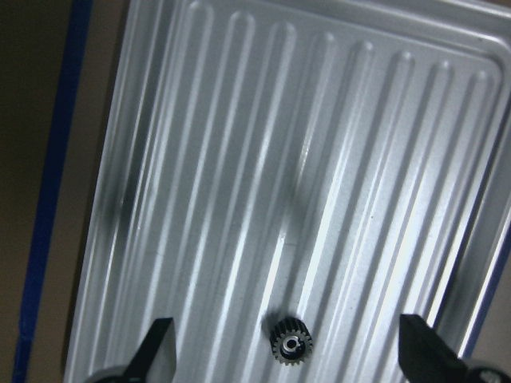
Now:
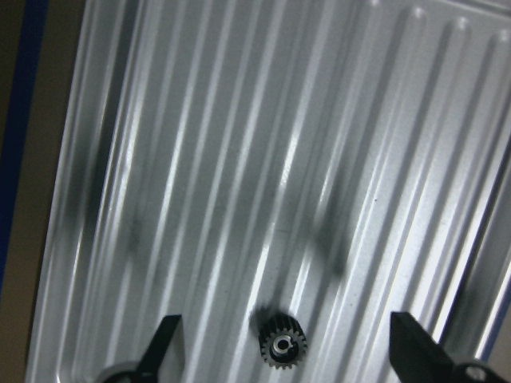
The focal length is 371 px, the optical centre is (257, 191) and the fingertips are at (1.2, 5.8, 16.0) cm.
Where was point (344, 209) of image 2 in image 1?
[345, 225]
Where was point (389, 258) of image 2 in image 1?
[384, 266]
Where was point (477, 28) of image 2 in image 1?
[459, 68]
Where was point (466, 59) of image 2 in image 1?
[450, 95]
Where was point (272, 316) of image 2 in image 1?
[281, 319]
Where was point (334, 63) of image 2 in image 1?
[335, 100]
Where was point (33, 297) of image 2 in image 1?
[71, 305]
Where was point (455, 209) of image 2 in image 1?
[441, 224]
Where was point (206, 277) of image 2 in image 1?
[223, 286]
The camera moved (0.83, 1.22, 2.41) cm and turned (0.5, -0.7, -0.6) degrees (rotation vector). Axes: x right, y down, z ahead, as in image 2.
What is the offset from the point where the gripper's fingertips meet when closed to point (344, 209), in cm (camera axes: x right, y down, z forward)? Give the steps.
Same point in image 1: (345, 225)
Lens distortion: small
With the camera's turn undone = (345, 225) rotated by (-0.5, 0.7, 0.6) degrees = (349, 229)
Shift in y = 229 - 209 = 20 px
Pixels from centre = 229 - 191 = 38 px
Depth = (focal length × move down - pixels from centre × move ahead) / shift = (371 × 1.22 - 38 × 2.41) / 20 = (452.62 - 91.58) / 20 = 361.04 / 20 = 18.1 cm
Right of the camera = (x - centre x) × depth / focal length = (344 - 257) × 18.1 / 371 = 4.2 cm
Down from the camera = (y - centre y) × depth / focal length = (209 - 191) × 18.1 / 371 = 0.9 cm
From the fingertips = (right, down, depth) - fingertips = (4.2, 0.9, 18.1) - (1.2, 5.8, 16.0) = (3.0, -4.9, 2.1) cm
Between the fingers? no
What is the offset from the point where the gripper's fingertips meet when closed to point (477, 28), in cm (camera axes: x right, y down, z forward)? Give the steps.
Same point in image 1: (459, 68)
Lens distortion: small
With the camera's turn undone = (459, 68) rotated by (-0.5, 0.7, 0.6) degrees = (466, 73)
Shift in y = 73 - 28 = 45 px
Pixels from centre = 73 - 191 = -118 px
Depth = (focal length × move down - pixels from centre × move ahead) / shift = (371 × 1.22 - (-118) × 2.41) / 45 = (452.62 - (-284.38)) / 45 = 737 / 45 = 16.4 cm
Right of the camera = (x - centre x) × depth / focal length = (477 - 257) × 16.4 / 371 = 9.7 cm
Down from the camera = (y - centre y) × depth / focal length = (28 - 191) × 16.4 / 371 = -7.2 cm
From the fingertips = (right, down, depth) - fingertips = (9.7, -7.2, 16.4) - (1.2, 5.8, 16.0) = (8.5, -13.0, 0.4) cm
Between the fingers? no
